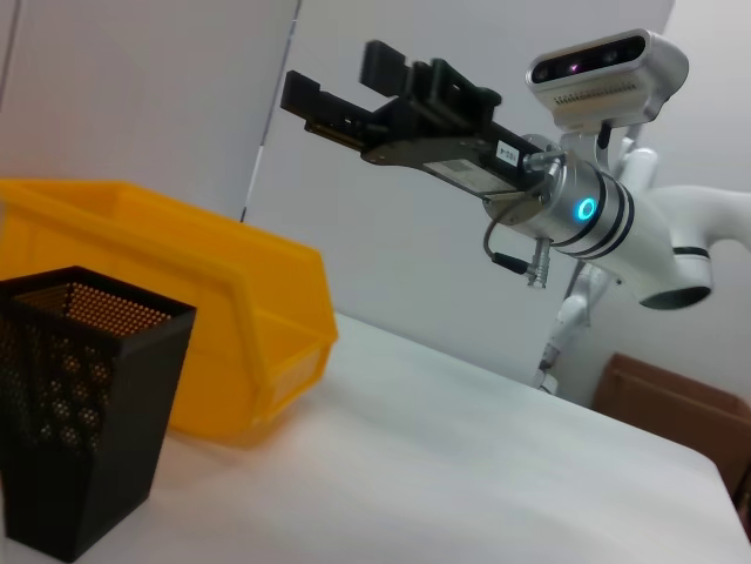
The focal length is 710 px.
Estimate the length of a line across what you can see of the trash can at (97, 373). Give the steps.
True span ≈ 13.1 cm
Opposite edges: (97, 274), (97, 541)
Span in pixels = 541 - 274 = 267 px
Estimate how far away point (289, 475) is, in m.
0.454
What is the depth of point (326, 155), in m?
0.863
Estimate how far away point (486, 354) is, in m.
0.840
